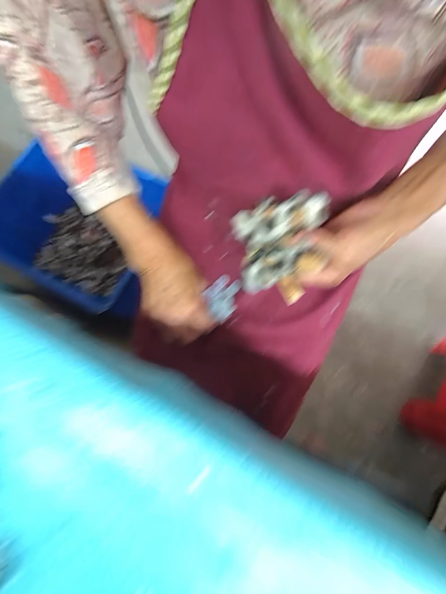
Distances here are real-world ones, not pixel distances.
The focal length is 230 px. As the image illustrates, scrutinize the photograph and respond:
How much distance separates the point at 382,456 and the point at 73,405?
1029 mm

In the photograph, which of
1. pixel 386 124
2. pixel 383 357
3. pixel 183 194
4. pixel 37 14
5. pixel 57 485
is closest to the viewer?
pixel 386 124

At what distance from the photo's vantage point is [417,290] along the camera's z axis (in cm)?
95.8

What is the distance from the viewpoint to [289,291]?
23.7 cm

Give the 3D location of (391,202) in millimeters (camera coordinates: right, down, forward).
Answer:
(171, -95, 232)

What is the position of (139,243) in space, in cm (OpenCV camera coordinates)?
(-10.4, -6.6, 28.4)

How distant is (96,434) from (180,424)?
2.28 inches

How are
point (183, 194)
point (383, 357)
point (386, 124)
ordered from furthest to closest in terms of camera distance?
point (383, 357) > point (183, 194) > point (386, 124)

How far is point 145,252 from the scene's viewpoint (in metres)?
0.285

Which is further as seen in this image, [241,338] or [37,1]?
[241,338]

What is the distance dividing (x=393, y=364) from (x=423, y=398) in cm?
13.0

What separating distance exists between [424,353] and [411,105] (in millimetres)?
1034

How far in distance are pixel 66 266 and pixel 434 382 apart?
4.797 ft

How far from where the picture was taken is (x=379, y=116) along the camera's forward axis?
0.131m

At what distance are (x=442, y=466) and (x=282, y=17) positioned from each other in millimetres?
1096

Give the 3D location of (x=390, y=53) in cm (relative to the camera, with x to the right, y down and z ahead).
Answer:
(10.1, -14.7, 13.8)

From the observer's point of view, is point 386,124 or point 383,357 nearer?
point 386,124

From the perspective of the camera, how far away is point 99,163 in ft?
0.839

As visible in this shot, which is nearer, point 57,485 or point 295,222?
point 57,485

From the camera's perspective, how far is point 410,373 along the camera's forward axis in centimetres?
84.2

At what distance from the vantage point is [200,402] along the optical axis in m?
0.188

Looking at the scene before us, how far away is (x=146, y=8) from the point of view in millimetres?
159

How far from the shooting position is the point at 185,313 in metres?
0.287
